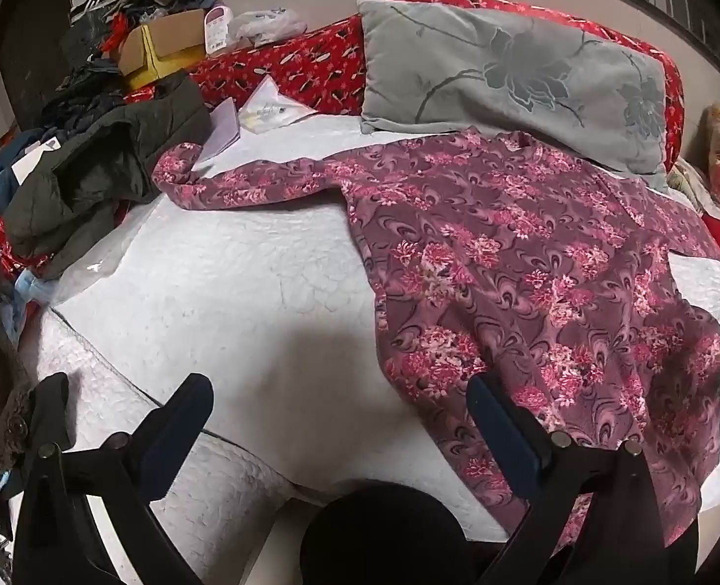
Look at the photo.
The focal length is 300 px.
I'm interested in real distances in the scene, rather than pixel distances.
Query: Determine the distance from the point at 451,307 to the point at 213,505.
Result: about 25.5 cm
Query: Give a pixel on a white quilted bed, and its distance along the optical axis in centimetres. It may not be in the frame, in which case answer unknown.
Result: 237,281, 27.5 cm
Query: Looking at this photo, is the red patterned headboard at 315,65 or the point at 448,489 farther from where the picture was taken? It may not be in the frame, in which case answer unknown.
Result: the red patterned headboard at 315,65
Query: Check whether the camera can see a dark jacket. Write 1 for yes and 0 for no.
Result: 1
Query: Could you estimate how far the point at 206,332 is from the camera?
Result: about 25.4 cm
